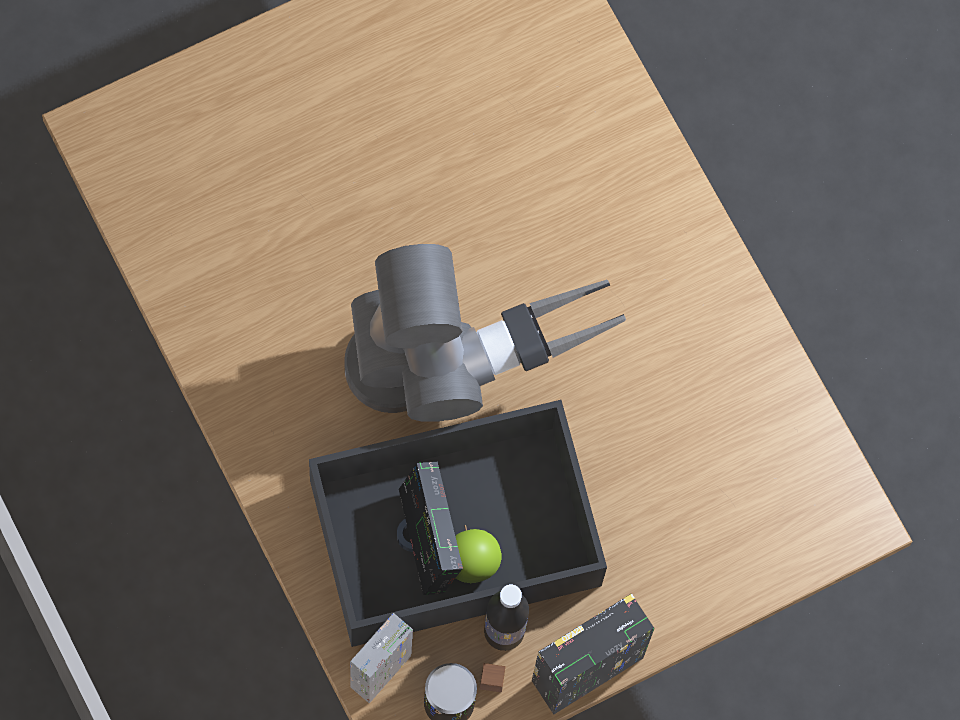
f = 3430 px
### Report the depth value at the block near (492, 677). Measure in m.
Approx. 4.98 m.

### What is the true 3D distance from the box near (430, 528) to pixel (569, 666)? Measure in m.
Approx. 0.31 m.

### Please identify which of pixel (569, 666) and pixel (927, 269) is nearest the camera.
Pixel (569, 666).

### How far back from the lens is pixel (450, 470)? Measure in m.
Approx. 5.11 m.

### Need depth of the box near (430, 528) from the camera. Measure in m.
Approx. 4.97 m.

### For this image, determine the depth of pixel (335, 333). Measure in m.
Approx. 5.17 m.

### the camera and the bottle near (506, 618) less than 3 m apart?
No.

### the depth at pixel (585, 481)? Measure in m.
Approx. 5.12 m.

